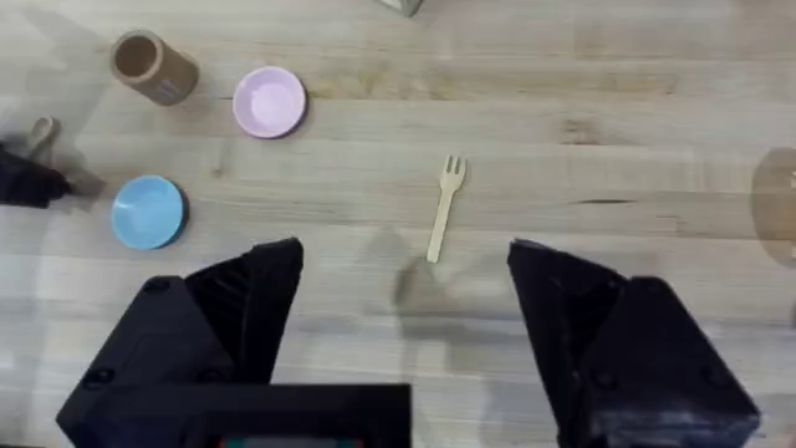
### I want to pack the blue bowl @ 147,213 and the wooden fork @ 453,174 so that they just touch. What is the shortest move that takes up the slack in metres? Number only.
0.26

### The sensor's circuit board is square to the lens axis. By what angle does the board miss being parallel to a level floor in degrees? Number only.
9

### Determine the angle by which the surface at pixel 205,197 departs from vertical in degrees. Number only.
90

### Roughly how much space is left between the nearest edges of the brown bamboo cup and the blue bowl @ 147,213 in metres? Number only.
0.08

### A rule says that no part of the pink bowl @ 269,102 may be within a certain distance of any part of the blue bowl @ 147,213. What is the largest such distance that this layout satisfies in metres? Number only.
0.09

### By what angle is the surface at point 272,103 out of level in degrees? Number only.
3

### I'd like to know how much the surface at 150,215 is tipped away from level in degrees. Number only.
1

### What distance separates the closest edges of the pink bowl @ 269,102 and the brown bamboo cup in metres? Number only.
0.05

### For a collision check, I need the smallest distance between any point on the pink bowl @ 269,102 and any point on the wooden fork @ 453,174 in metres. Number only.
0.16

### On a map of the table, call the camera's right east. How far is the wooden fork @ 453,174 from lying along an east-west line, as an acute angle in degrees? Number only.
78

